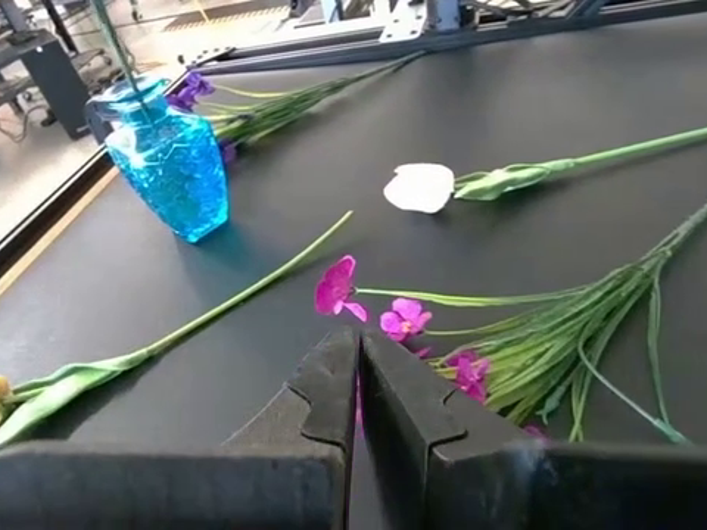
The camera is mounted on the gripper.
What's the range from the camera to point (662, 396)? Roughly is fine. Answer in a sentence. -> I'd estimate 0.24 m.
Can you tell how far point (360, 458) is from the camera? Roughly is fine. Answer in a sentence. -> That's 0.24 m.
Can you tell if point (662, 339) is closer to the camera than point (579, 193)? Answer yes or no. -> yes
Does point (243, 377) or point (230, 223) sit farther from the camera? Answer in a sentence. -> Point (230, 223) is further.
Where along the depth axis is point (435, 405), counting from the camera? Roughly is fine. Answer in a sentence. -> It's about 0.07 m away.
